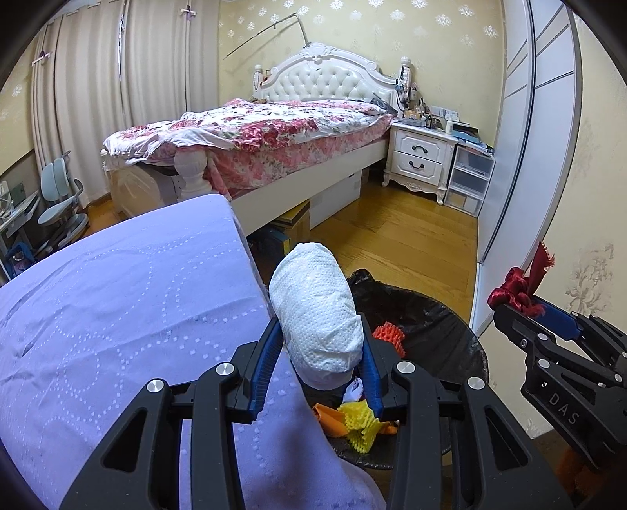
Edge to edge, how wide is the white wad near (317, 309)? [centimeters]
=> The physical width of the white wad near (317, 309) comes out to 3.3 cm.
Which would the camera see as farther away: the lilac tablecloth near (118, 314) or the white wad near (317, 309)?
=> Comparing the white wad near (317, 309) and the lilac tablecloth near (118, 314), the more distant object is the lilac tablecloth.
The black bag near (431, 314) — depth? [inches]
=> Seen from the camera, the black bag near (431, 314) lies at a depth of 13.7 in.
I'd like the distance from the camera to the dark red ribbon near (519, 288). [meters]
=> The dark red ribbon near (519, 288) has a depth from the camera of 0.127 m.
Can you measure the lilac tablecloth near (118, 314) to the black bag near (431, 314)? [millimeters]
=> The segment joining the lilac tablecloth near (118, 314) and the black bag near (431, 314) has a length of 416 mm.
